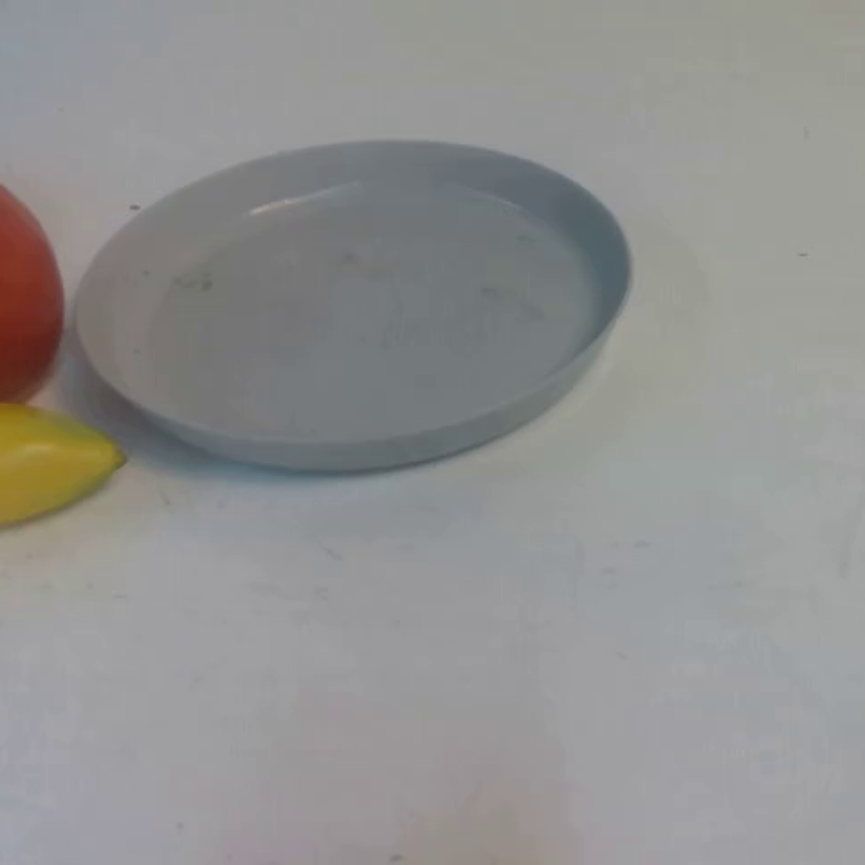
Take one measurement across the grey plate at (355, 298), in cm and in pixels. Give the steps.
Actual span ≈ 18.2 cm
Opposite edges: (76, 335), (629, 280)
Span in pixels = √((629 - 76)² + (335 - 280)²) = 556 px
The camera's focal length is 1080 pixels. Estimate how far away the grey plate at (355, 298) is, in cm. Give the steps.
Distance = focal length × actual span / span in pixels = 1080 × 18.2 / 556 = 35.4 cm
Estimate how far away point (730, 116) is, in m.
0.492
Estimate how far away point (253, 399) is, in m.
0.343
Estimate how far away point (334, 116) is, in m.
0.492
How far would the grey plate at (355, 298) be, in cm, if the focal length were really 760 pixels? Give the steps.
Distance = focal length × actual span / span in pixels = 760 × 18.2 / 556 = 24.9 cm
